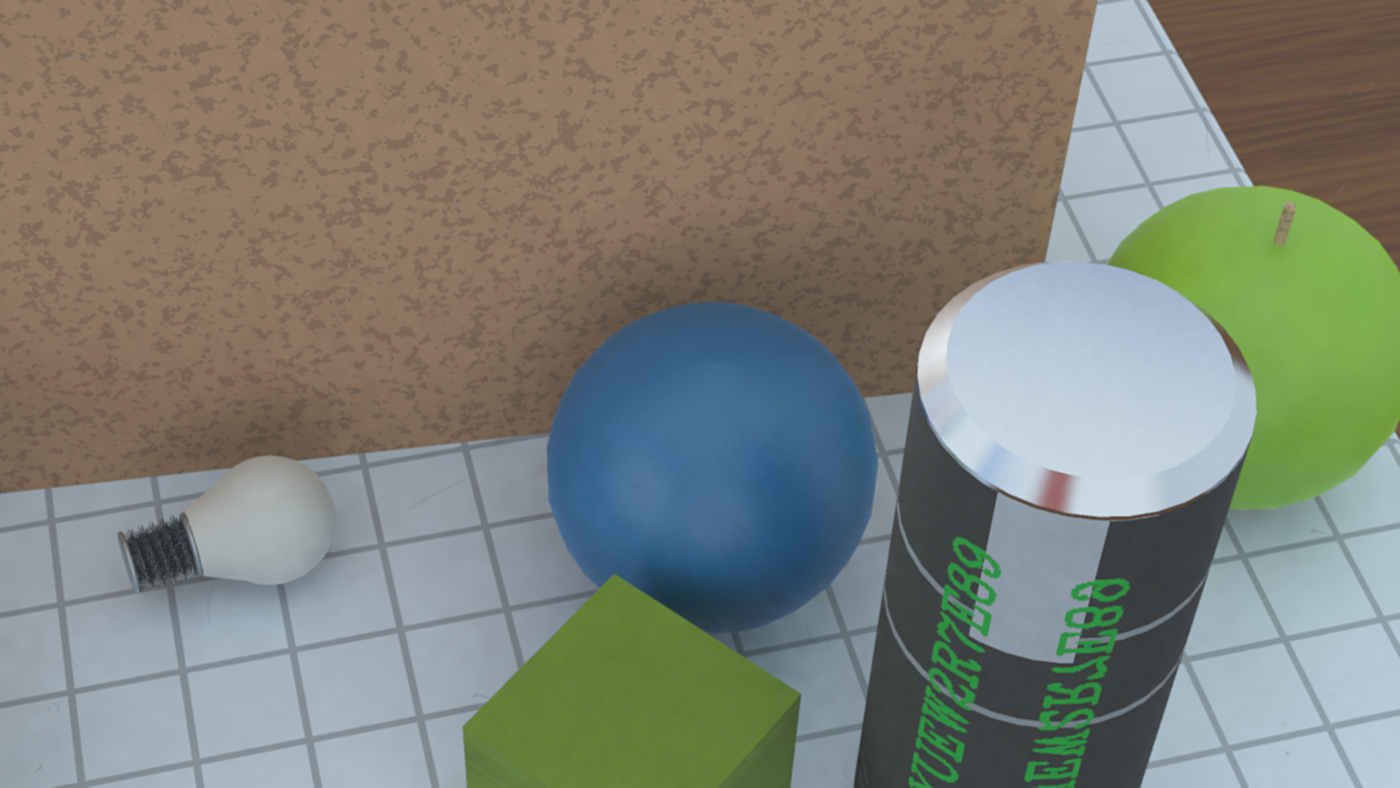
> What is the Euclidean distance between the ball located at (713,464) and pixel (584,461)?
2.7 cm
> What's the 3D distance the bulb located at (240,529) to the can located at (1051,530)?
19.2 cm
> Please report the distance between the lens and the bulb located at (240,529).
49.6 cm
> Pixel (814,229) and the can located at (1051,530): which of them is farther from the lens?
pixel (814,229)
> Could you work out the distance between pixel (1207,179) and pixel (215,150)?
25.7 cm
